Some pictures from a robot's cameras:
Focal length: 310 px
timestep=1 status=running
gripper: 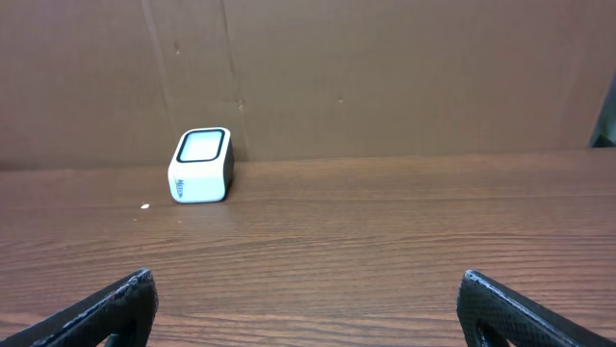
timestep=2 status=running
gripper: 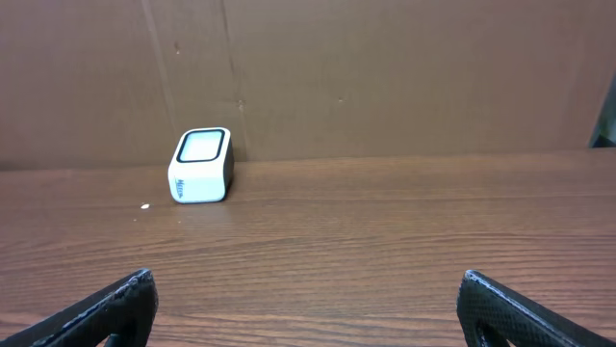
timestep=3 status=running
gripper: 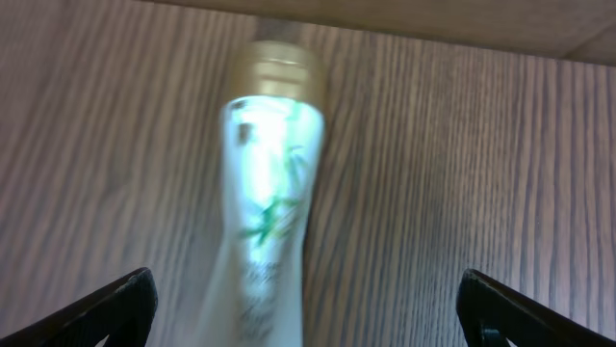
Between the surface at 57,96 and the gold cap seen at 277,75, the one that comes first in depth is the gold cap seen at 277,75.
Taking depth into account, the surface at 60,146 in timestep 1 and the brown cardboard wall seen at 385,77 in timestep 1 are seventy centimetres apart.
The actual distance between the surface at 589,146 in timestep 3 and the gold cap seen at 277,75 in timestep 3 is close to eighteen centimetres.
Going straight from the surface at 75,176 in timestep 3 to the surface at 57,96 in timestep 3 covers five centimetres.
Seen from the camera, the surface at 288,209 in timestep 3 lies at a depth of thirteen centimetres.
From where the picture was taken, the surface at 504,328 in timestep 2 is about seven centimetres away.
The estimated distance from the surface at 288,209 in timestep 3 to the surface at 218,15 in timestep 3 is fourteen centimetres.
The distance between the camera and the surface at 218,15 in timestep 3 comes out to nineteen centimetres.
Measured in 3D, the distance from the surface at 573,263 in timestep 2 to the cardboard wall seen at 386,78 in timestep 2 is thirty-nine centimetres.
